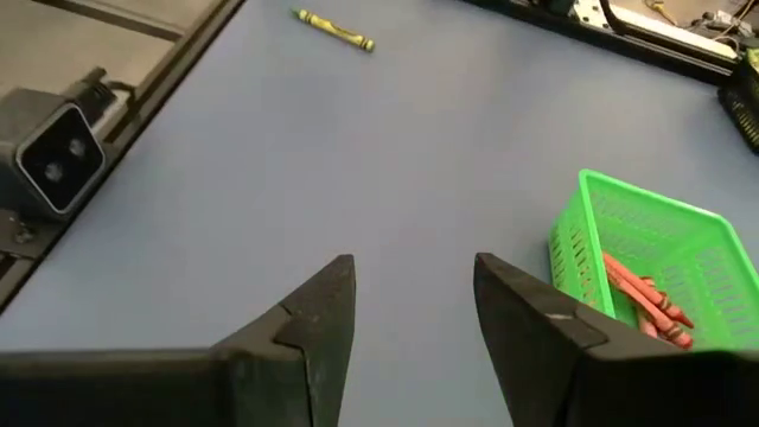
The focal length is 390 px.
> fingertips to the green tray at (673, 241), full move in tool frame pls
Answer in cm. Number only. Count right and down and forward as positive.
20, 6, 15
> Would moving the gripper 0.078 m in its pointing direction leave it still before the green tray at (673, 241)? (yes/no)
Yes
